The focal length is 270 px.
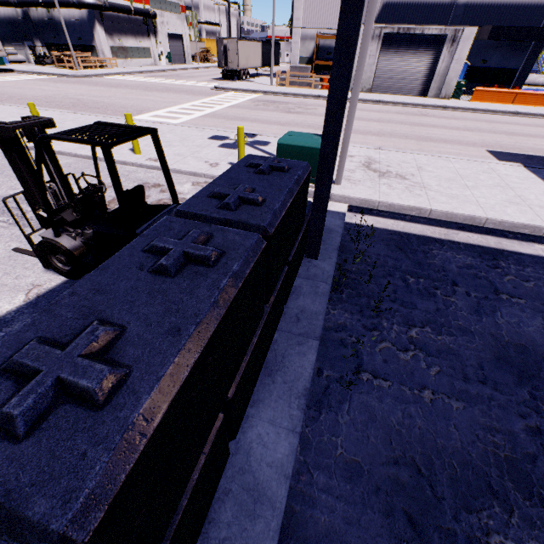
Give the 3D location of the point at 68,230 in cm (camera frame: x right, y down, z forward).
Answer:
(-304, -62, 407)

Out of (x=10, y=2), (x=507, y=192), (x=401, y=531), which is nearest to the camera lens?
(x=401, y=531)

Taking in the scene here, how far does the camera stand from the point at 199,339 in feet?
4.74

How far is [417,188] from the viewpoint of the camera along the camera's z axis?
306 inches

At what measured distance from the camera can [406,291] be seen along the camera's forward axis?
5363 mm

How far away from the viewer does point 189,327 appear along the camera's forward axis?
1454mm

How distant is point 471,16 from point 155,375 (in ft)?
135

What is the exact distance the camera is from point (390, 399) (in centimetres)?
382

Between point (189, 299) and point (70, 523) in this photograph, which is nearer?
point (70, 523)

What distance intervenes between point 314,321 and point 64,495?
136 inches

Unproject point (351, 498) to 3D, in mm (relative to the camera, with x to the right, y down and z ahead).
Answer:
(882, 2515, 3020)

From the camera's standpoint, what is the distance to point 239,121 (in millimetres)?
15023

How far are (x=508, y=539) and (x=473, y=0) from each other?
4043 cm

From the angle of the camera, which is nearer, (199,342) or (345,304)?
(199,342)

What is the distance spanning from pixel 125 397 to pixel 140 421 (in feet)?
0.41

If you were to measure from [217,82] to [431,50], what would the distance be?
21.9 meters

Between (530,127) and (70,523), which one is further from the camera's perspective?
(530,127)

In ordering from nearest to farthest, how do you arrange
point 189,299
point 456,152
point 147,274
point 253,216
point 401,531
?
point 189,299 → point 147,274 → point 253,216 → point 401,531 → point 456,152

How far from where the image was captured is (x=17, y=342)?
1.34 metres

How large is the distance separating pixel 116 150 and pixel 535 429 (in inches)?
486

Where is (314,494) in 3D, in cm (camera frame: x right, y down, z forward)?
(48, 249, 304)

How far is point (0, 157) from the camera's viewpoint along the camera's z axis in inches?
346

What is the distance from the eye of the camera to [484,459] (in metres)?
3.31
